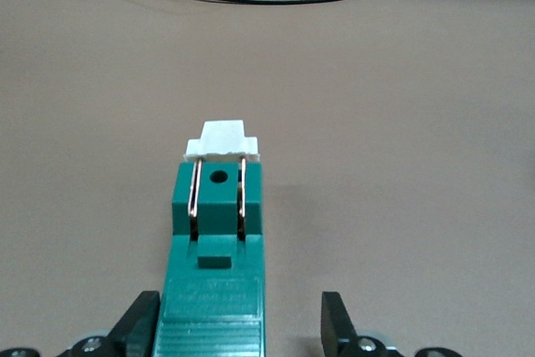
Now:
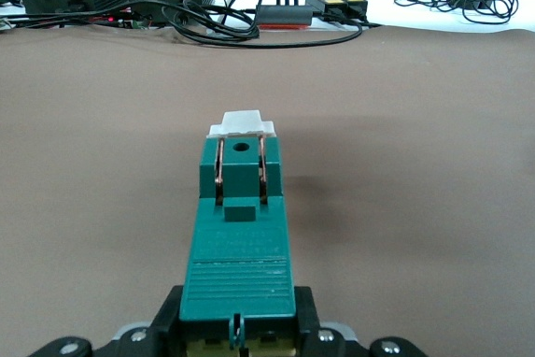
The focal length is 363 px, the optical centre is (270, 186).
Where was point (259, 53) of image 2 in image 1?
[256, 11]
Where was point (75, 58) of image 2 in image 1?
[51, 11]
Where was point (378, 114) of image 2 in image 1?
[381, 102]
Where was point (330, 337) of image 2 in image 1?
on the gripper
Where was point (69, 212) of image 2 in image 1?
[43, 224]
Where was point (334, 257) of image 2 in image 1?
[316, 291]
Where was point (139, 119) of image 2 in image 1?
[120, 101]
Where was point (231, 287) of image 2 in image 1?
[201, 353]
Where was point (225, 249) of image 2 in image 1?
[198, 304]
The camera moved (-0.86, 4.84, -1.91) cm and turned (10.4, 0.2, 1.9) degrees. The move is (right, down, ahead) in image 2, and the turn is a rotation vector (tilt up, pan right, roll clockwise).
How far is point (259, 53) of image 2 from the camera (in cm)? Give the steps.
Match in image 1: (256, 11)
Lens distortion: small
Without the rotation = (256, 11) rotated by (-10.4, -0.2, -1.9) degrees = (251, 87)
Disparity in y = 87 - 53 = 34 px
Pixels from centre = 87 - 186 = -99 px
Depth = (focal length * move down - pixels from centre * move ahead) / disparity = (363 * 4.84 - (-99) * (-1.91)) / 34 = (1756.92 - 189.09) / 34 = 1567.83 / 34 = 46.1 cm
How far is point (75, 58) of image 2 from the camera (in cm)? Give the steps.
Match in image 1: (51, 11)
Lens distortion: small
Without the rotation = (51, 11) rotated by (-10.4, -0.2, -1.9) degrees = (59, 93)
Disparity in y = 93 - 58 = 35 px
Pixels from centre = 93 - 186 = -93 px
Depth = (focal length * move down - pixels from centre * move ahead) / disparity = (363 * 4.84 - (-93) * (-1.91)) / 35 = (1756.92 - 177.63) / 35 = 1579.29 / 35 = 45.1 cm
